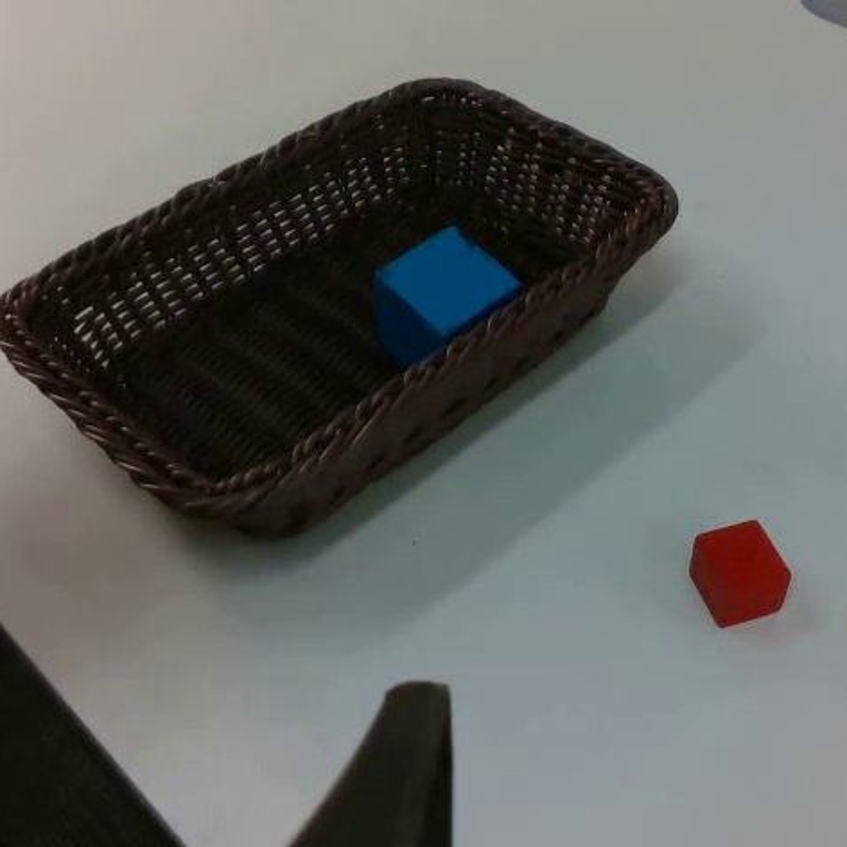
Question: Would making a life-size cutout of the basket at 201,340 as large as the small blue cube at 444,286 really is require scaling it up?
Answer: no

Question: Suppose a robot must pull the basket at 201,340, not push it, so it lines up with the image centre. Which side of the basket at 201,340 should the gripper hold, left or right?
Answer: right

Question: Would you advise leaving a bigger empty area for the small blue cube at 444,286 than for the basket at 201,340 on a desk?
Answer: no

